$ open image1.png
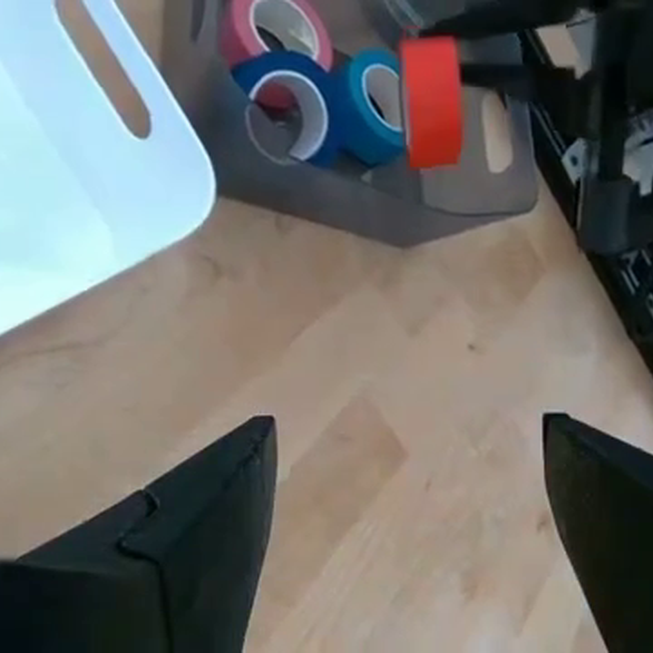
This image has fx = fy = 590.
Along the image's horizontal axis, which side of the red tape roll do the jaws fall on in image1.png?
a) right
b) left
b)
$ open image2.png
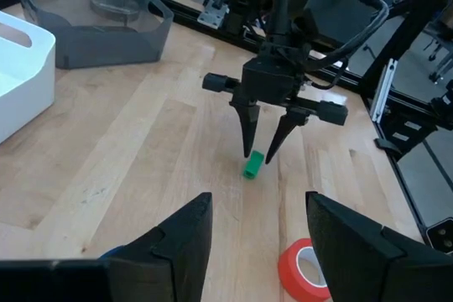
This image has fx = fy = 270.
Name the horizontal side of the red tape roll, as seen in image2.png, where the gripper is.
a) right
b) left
b)
